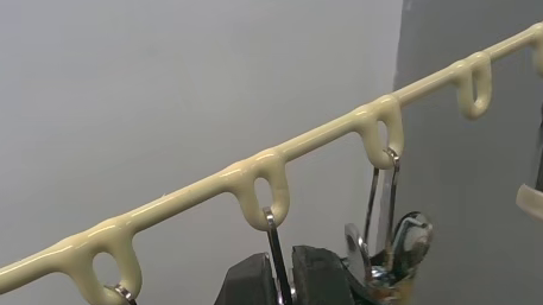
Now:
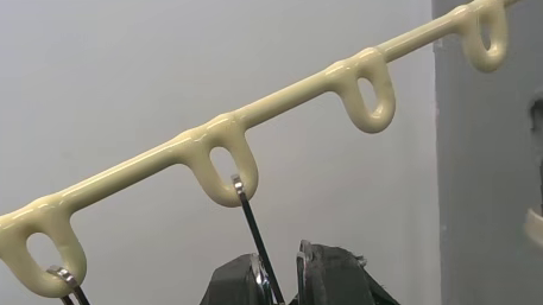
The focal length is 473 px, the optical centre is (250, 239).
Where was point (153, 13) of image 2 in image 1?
out of view
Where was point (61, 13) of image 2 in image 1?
out of view
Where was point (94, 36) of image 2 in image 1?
out of view
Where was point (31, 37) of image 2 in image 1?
out of view
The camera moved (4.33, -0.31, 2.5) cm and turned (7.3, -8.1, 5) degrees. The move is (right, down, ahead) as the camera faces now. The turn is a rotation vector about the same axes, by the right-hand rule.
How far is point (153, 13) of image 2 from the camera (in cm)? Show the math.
Same point in image 1: out of view, so can't triangulate
Depth by eye ≈ 62.4 cm
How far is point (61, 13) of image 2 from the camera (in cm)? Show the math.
Same point in image 1: out of view, so can't triangulate
Depth by eye ≈ 58.4 cm
